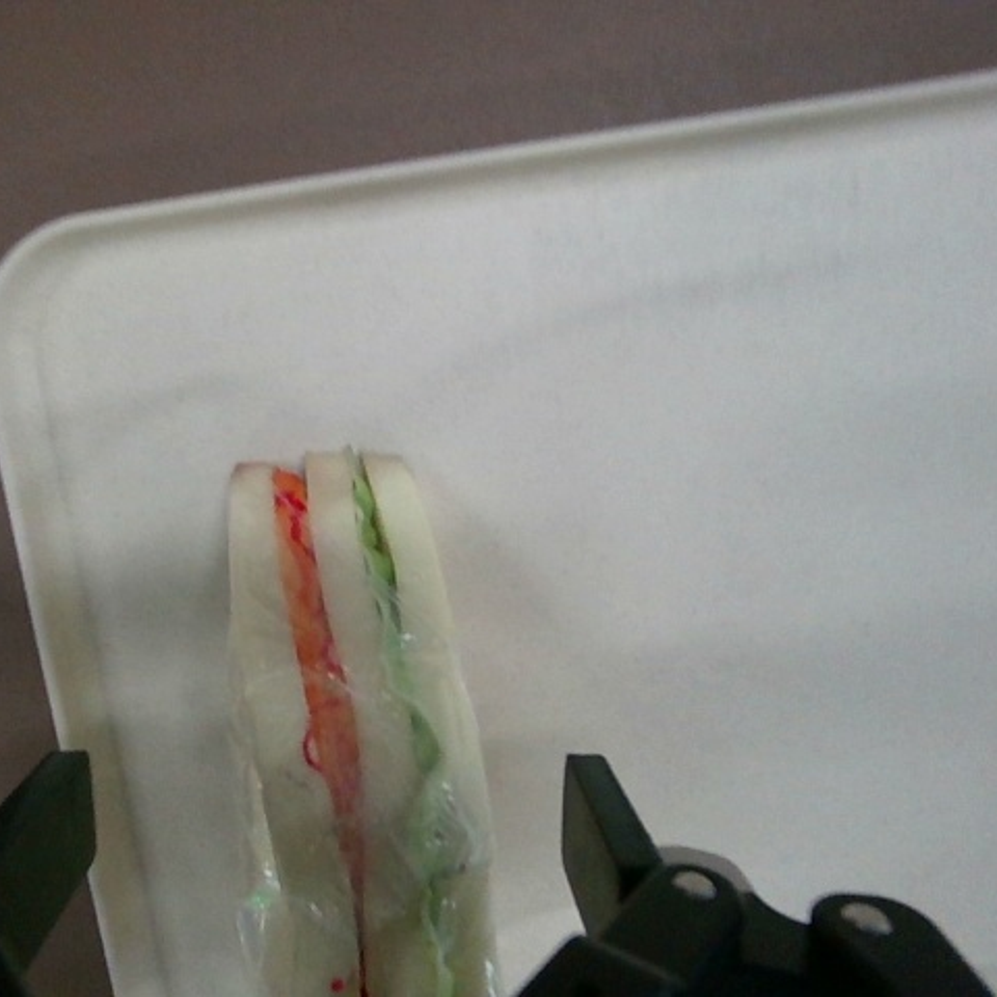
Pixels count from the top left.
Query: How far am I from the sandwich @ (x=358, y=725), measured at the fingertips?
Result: 10 millimetres.
